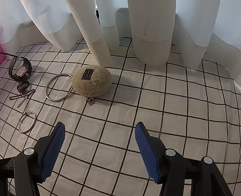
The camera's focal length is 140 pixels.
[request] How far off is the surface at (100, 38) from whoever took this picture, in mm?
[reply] About 233 mm.
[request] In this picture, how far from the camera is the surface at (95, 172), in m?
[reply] About 0.19 m.
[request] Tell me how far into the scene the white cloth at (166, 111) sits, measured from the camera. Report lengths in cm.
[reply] About 23 cm.
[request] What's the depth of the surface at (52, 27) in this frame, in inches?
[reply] About 10 in.
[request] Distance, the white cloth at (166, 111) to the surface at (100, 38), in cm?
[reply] About 18 cm.
